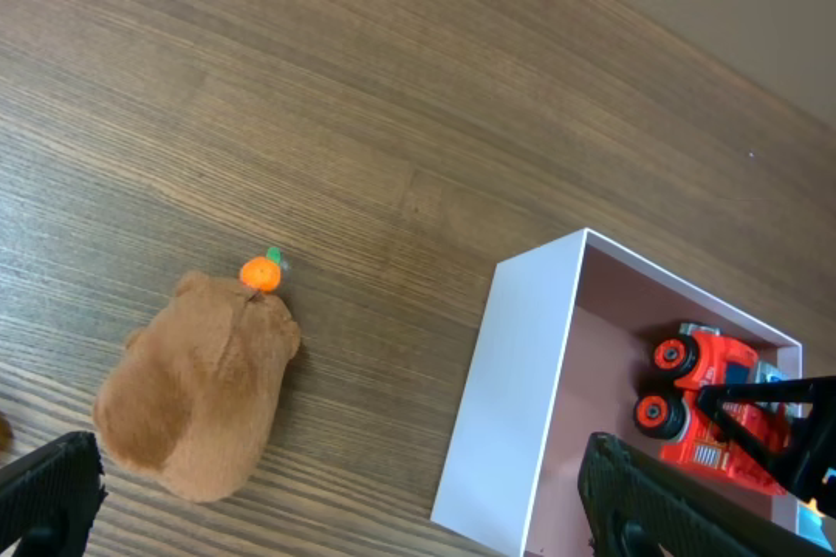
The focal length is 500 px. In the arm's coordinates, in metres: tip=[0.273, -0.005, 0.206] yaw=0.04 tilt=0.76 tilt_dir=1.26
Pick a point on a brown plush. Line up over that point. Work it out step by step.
Brown plush: at (195, 389)
Where the gripper would land: (242, 427)
Offset right in the image ≈ -0.022 m
Offset up in the image ≈ 0.017 m
Image right, in the arm's axes = (cos(yaw), sin(yaw)) = (cos(0.04), sin(0.04)) = (0.999, 0.040)
Image up, in the arm's axes = (-sin(yaw), cos(yaw)) = (-0.040, 0.999)
Move = offset right × image right + offset up × image up = -0.022 × (0.999, 0.040) + 0.017 × (-0.040, 0.999) = (-0.023, 0.016) m
New position = tip + move = (0.273, -0.005) + (-0.023, 0.016) = (0.250, 0.011) m
Length of the move = √((-0.023)² + 0.016²) = 0.028 m
Lined up before the move (within 0.02 m)? 0.028 ≥ 0.02, so no
